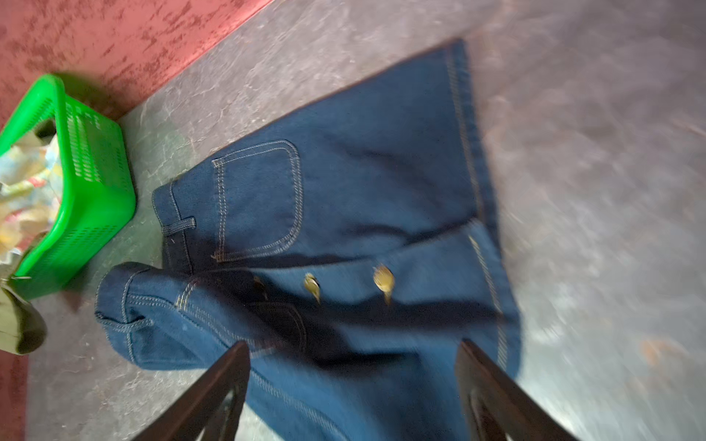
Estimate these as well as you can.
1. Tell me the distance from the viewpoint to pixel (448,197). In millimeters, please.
about 210 millimetres
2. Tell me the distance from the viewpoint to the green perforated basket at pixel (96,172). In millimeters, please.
about 364 millimetres
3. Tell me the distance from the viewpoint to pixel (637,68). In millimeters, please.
about 181 millimetres
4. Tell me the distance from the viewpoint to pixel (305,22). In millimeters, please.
about 314 millimetres
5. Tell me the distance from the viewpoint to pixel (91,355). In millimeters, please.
about 430 millimetres
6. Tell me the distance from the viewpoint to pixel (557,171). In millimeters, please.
about 194 millimetres
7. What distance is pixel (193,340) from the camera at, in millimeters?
about 265 millimetres
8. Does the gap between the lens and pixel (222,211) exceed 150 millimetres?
yes
